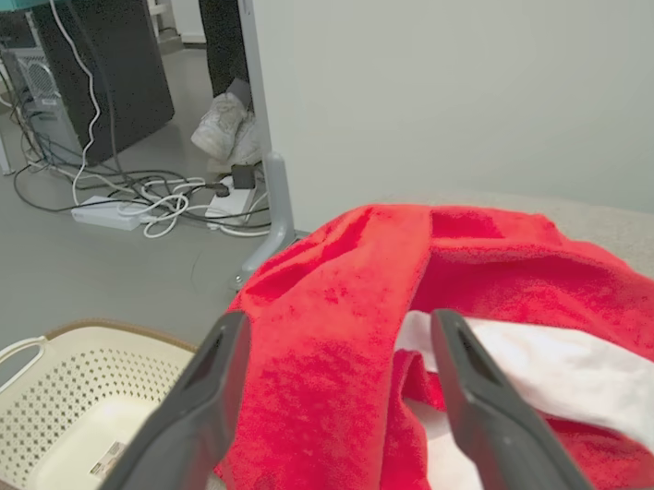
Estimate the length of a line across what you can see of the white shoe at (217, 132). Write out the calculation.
True size ≈ 16.6 cm
Edge pixels: (206, 153), (237, 99)
Apparent size = √((237 − 206)² + (153 − 99)²) = 62 px
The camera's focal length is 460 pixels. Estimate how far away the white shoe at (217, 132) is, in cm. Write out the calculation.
Depth = focal length × true size ÷ apparent size = 460 × 16.6 ÷ 62 = 123.2 cm
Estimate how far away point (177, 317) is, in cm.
89.3
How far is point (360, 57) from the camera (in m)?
0.703
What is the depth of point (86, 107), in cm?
134.2
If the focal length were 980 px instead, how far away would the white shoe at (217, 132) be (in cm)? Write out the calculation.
Depth = focal length × true size ÷ apparent size = 980 × 16.6 ÷ 62 = 262.4 cm
